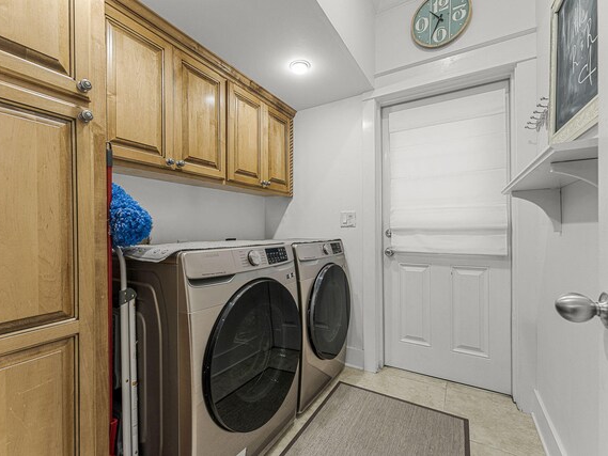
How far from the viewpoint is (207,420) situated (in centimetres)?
106

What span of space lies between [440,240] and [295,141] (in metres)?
1.36

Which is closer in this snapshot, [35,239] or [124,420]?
[35,239]

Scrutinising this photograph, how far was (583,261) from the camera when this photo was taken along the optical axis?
1.07 meters

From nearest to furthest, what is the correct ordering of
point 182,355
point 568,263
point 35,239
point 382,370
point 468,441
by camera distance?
1. point 35,239
2. point 182,355
3. point 568,263
4. point 468,441
5. point 382,370

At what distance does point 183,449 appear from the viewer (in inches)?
39.8

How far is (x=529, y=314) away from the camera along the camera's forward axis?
5.67 ft

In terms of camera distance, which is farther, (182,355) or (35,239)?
(182,355)

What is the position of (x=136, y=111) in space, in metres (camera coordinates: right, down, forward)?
(-0.75, -0.52, 1.28)

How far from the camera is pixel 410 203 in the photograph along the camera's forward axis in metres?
2.16

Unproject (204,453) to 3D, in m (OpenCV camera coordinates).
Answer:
(-0.36, 0.81, 1.04)

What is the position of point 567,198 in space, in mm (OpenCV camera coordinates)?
(1091, -124, 1245)

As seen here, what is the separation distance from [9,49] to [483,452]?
229cm

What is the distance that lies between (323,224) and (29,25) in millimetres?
1896

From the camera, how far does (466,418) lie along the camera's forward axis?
167 centimetres

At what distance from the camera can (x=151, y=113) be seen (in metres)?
1.34

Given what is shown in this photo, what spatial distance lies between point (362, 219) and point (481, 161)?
2.78 ft

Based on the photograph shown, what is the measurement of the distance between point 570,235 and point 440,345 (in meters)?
1.18

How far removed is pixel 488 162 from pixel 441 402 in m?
1.53

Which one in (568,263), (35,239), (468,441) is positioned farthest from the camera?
(468,441)

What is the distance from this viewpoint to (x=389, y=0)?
212 cm

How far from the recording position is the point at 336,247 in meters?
2.10

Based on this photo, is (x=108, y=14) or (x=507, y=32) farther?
(x=507, y=32)
